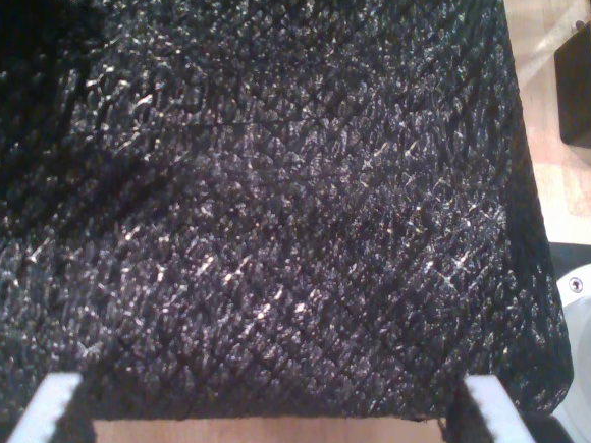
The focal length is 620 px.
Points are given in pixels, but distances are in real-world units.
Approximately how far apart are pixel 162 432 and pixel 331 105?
16.7cm

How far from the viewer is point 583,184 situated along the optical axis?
38.5 centimetres

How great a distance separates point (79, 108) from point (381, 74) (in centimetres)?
12.3

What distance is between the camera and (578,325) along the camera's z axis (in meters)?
0.33

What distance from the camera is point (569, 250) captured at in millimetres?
361

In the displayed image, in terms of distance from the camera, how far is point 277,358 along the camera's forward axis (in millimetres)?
218

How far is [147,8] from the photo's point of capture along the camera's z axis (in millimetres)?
248

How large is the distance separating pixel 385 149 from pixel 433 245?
0.143 ft

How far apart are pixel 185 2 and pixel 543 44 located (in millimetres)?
255

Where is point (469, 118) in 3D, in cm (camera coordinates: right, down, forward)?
(7.5, -4.4, 27.1)

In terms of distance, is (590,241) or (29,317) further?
(590,241)

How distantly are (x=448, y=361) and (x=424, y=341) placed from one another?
0.01 metres

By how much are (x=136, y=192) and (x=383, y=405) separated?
0.12m

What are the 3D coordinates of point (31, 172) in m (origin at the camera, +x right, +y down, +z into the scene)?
(-0.091, -0.017, 0.214)

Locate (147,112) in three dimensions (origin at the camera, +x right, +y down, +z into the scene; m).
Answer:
(-0.055, -0.041, 0.232)

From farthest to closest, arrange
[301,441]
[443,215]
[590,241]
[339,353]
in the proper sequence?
1. [590,241]
2. [301,441]
3. [443,215]
4. [339,353]

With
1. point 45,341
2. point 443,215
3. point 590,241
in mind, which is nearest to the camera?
point 45,341

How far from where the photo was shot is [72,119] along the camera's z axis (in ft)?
0.73

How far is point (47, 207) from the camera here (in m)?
0.21

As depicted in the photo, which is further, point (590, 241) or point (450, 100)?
point (590, 241)

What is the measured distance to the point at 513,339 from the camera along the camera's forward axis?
0.791ft

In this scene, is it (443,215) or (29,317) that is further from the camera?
(443,215)

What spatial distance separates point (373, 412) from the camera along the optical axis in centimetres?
22.3
